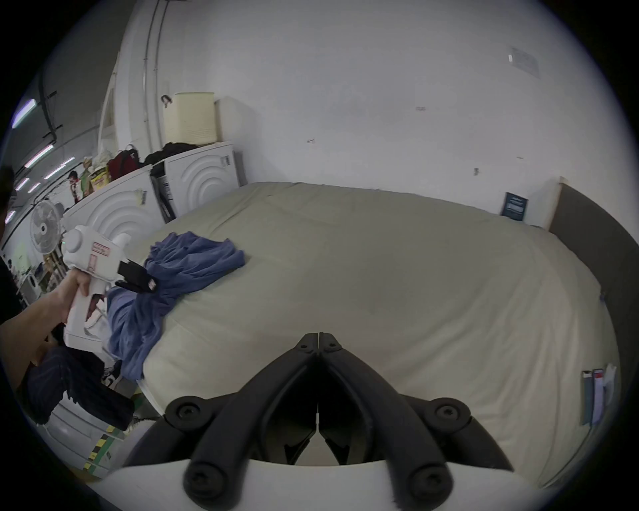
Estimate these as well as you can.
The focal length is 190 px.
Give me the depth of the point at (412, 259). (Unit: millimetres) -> Approximately 426 millimetres.
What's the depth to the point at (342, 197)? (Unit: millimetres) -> Approximately 822 millimetres.
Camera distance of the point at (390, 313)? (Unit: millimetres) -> Approximately 307 millimetres.
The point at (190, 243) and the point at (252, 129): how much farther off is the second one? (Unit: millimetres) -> Approximately 600 millimetres.
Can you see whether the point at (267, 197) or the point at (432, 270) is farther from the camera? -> The point at (267, 197).
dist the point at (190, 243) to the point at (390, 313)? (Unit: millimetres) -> Approximately 618 millimetres.
